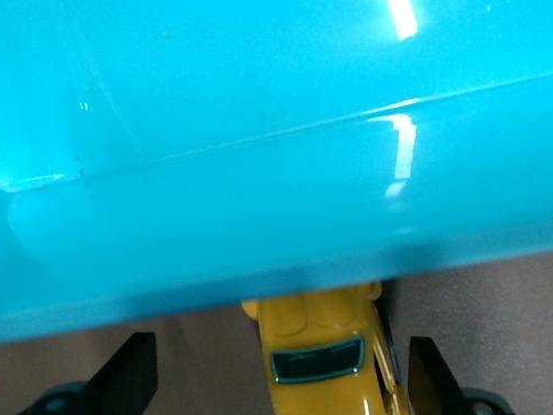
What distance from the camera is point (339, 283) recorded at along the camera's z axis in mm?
130

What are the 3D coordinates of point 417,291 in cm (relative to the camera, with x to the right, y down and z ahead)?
(5.2, 3.1, 15.6)

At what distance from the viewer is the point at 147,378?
0.150m

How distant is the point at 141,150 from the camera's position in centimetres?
16.0

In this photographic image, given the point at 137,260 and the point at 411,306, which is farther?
the point at 411,306

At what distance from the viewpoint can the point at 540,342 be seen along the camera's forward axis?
0.154m

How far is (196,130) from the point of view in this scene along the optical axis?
154 mm

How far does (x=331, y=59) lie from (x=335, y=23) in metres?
0.011

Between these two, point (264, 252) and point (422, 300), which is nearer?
point (264, 252)

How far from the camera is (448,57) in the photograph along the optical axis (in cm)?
13.5

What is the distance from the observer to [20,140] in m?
0.165

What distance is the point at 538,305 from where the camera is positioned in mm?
150

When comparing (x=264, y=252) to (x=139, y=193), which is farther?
(x=139, y=193)

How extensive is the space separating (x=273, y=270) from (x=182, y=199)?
43mm

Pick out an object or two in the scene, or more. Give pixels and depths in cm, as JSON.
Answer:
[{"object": "teal bin", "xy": [285, 94], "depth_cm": 14.6}]

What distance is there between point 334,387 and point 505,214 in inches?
2.90

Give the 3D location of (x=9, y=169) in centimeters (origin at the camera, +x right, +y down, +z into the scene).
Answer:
(-10.0, -1.5, 16.9)

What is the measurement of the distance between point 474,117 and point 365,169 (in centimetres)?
4.0
